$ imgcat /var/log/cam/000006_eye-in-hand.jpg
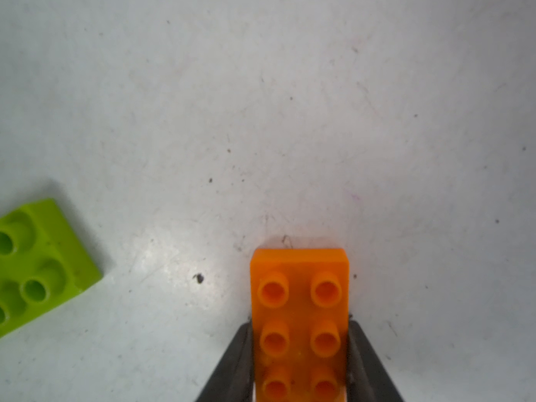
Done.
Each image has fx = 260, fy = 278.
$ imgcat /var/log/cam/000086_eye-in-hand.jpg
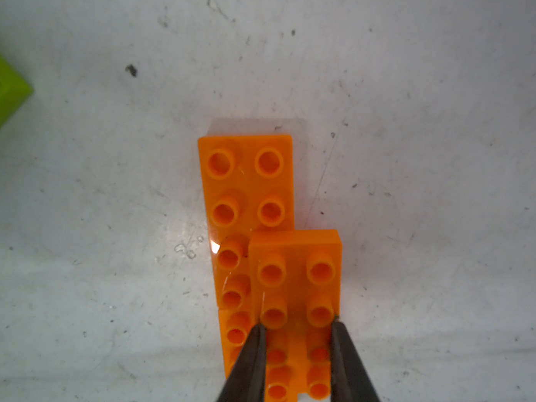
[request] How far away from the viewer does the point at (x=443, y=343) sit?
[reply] 11.4 cm
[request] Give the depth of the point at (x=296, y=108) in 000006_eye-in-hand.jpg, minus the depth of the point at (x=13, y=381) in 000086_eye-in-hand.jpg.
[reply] -5.3 cm
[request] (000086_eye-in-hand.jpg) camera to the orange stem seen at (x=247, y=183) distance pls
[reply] 8.7 cm
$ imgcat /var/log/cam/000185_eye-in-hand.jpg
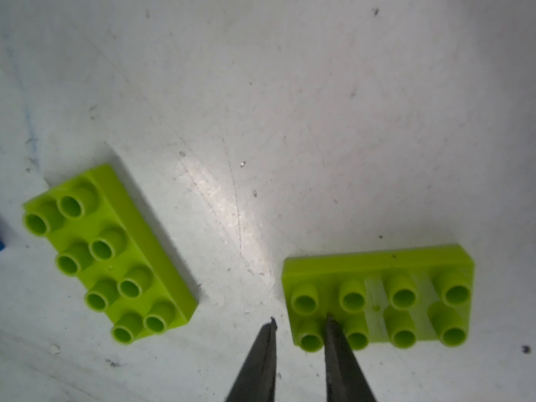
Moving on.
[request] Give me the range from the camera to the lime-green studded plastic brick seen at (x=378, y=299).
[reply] 8.8 cm
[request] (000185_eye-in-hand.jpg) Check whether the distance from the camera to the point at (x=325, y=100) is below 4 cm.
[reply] No
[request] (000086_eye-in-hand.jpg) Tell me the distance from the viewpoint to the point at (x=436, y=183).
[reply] 9.2 cm
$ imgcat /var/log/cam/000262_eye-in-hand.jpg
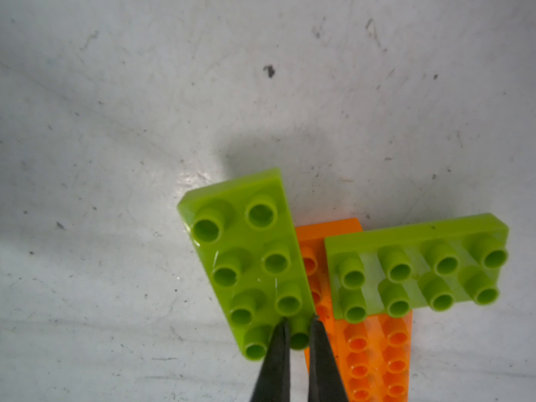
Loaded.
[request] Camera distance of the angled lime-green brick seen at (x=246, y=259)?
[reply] 8.7 cm
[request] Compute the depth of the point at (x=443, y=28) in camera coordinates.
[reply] 7.6 cm
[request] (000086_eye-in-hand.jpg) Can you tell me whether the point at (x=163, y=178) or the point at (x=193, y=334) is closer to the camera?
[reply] The point at (x=163, y=178)
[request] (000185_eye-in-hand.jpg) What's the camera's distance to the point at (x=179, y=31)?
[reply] 7.9 cm
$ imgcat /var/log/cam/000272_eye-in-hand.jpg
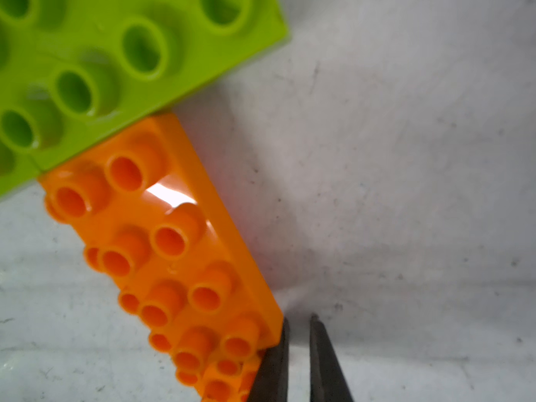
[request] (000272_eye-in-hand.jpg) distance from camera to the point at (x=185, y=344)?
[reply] 8.0 cm
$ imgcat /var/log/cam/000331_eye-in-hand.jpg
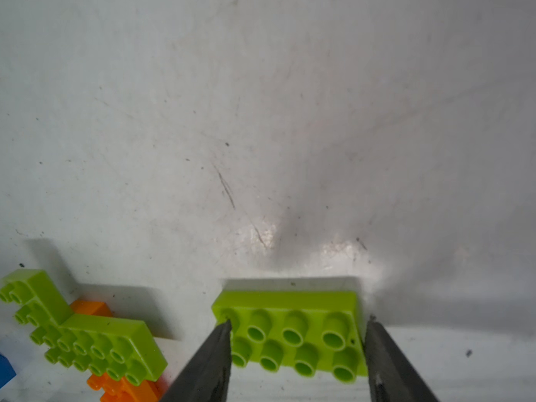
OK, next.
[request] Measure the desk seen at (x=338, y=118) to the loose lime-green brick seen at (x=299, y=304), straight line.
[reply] 6.6 cm
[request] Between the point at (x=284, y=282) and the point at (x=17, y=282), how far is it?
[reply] 15.9 cm
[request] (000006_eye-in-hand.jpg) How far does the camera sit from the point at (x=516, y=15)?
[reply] 6.9 cm
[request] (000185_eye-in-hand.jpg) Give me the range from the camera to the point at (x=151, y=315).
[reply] 10.4 cm
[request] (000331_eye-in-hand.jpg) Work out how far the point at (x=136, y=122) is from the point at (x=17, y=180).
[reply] 10.1 cm
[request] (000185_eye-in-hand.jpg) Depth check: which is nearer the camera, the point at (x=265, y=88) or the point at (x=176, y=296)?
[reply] The point at (x=265, y=88)
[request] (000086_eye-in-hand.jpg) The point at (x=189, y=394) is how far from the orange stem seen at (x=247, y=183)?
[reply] 10.6 cm
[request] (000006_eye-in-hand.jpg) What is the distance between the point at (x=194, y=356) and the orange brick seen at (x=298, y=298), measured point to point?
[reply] 5.0 cm
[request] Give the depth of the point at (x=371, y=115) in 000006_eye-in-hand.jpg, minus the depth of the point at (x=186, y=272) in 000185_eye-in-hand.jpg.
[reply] -3.2 cm
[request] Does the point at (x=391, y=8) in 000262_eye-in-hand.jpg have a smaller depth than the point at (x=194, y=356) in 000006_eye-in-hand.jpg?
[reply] Yes
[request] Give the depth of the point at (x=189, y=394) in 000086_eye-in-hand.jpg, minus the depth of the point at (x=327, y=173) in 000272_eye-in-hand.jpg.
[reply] 5.8 cm
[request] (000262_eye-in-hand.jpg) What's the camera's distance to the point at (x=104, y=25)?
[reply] 8.5 cm
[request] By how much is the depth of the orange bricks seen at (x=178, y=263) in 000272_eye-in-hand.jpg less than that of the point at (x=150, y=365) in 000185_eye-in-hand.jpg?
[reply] 6.3 cm
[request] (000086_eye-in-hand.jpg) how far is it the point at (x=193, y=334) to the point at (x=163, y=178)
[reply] 6.5 cm
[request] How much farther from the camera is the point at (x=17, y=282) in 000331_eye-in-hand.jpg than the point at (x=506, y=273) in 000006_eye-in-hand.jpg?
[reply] 8.5 cm
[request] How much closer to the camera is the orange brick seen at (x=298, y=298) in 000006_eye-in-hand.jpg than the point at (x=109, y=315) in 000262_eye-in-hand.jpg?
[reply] 5.5 cm
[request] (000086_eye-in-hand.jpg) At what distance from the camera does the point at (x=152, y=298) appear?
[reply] 11.7 cm
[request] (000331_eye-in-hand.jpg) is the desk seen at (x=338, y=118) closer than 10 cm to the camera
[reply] Yes
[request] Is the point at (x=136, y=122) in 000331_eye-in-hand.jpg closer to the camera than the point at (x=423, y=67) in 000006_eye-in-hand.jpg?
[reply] No
